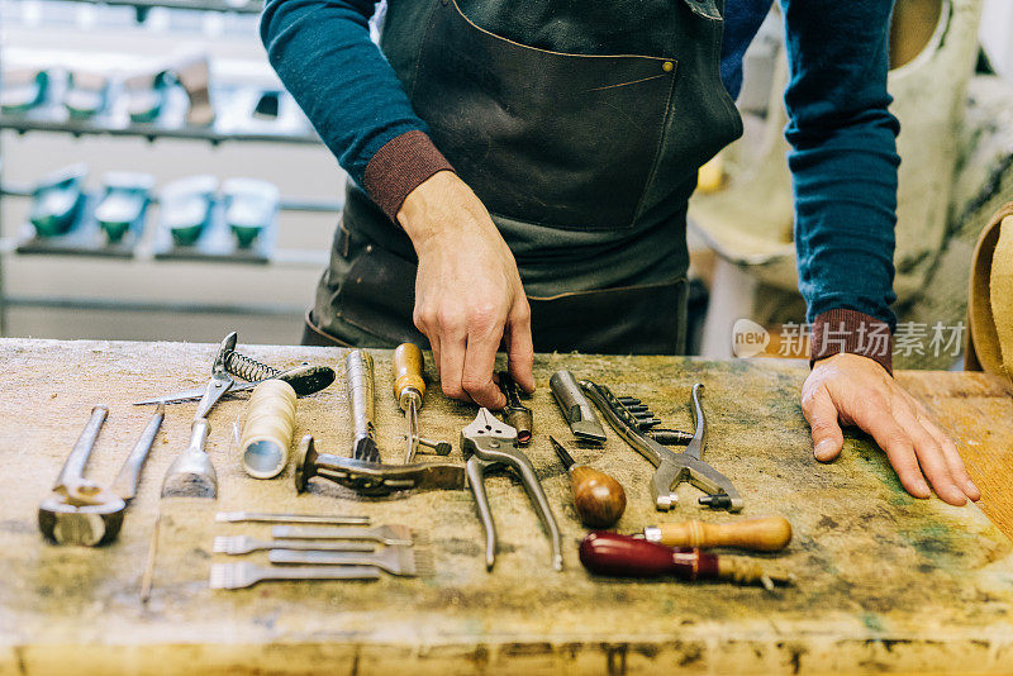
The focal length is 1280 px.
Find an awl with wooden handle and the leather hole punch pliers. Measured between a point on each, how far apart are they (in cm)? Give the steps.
Awl with wooden handle: at (669, 561), depth ≈ 76.7 cm
Leather hole punch pliers: at (667, 457), depth ≈ 88.9 cm
Offset across the image ≈ 5.3 cm
Depth offset = 88.9 − 76.7 = 12.2 cm
Distance = √(offset across the image² + depth offset²) = √(5.3² + 12.2²) = 13.3 cm
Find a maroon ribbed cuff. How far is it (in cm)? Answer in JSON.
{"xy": [402, 170], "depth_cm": 95.9}
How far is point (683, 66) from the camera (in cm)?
104.4
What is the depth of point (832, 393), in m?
0.99
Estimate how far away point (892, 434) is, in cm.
93.6
